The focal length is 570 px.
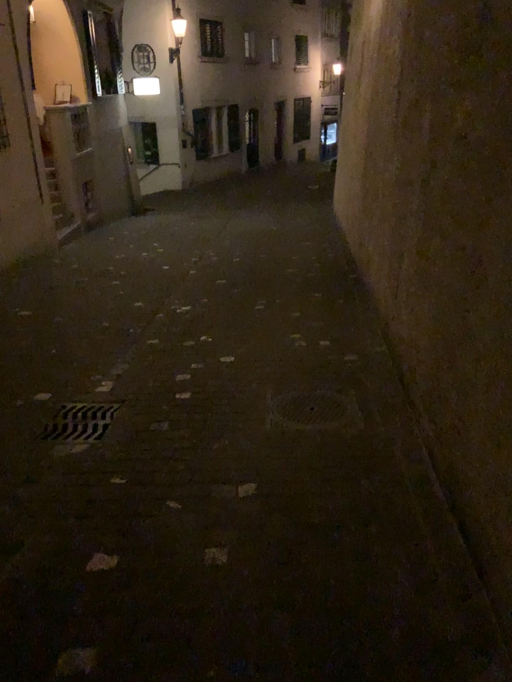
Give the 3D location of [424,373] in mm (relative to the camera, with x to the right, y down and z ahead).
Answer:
(817, 191, 2740)

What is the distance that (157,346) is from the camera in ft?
14.3

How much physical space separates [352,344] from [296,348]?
1.38 ft

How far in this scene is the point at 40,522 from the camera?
2.30m

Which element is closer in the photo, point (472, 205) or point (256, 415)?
point (472, 205)

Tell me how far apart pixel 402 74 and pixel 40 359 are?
126 inches

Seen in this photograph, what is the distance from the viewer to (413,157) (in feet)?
10.6

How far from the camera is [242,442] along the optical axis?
2.89 m

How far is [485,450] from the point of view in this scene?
1890 mm

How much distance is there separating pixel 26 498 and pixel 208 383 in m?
1.44

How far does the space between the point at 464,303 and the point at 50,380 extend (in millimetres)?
2744

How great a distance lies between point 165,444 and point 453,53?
7.41 ft

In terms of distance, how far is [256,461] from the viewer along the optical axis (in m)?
2.70

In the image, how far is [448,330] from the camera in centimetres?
230

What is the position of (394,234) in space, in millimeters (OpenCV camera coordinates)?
(960, -681, 3896)

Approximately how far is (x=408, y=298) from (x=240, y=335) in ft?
5.27

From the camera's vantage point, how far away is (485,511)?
6.10 feet

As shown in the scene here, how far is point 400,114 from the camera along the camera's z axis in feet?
12.5

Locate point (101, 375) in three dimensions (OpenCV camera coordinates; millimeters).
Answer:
(-1043, 286, 3855)
